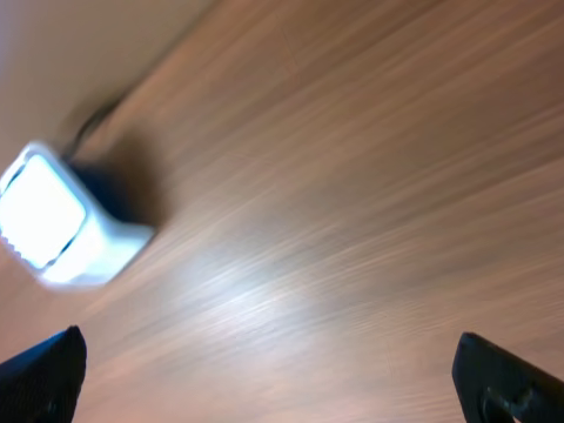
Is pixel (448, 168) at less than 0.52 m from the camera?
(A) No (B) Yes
B
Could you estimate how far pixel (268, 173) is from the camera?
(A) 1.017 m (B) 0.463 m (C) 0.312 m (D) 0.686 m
C
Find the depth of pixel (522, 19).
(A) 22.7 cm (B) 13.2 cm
A
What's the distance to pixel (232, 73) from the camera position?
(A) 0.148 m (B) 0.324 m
B
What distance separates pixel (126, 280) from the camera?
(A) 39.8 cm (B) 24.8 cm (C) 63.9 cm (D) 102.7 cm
A
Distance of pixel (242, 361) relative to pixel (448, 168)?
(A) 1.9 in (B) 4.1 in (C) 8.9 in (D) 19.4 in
C
